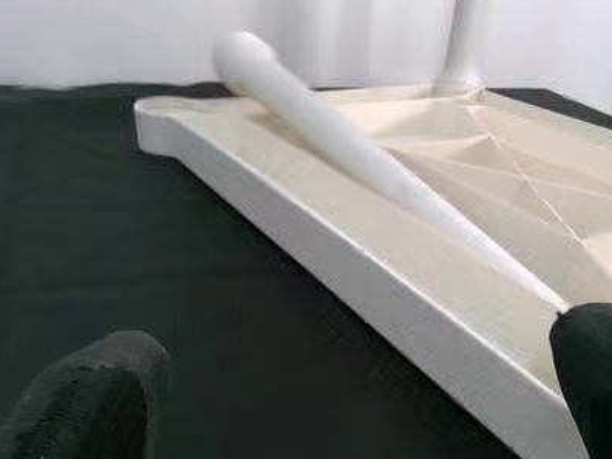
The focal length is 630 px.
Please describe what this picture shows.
A white tapered rod lies across an upturned white panel with raised ribs, which rests on a dark surface, with dark gripper tips visible at the edges of the view.

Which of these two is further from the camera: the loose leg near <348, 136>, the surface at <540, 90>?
The surface at <540, 90>

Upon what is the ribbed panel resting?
On a dark surface

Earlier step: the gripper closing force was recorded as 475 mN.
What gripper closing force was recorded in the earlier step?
The recorded gripper closing force was 475 mN.

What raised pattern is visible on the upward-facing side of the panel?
The panel has raised ribs that divide it into sections.

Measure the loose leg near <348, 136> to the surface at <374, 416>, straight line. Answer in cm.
20.5 cm

